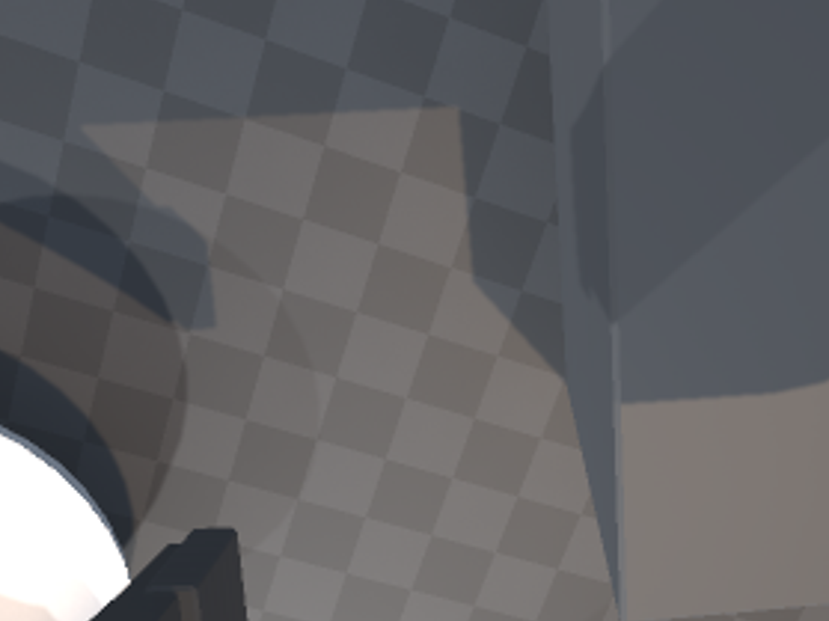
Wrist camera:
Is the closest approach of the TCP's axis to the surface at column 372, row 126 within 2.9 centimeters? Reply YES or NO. NO
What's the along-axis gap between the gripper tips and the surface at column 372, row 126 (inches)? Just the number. 2.7
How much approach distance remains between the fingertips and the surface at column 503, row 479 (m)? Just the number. 0.078
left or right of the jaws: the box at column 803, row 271 right
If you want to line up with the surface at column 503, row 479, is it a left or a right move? left
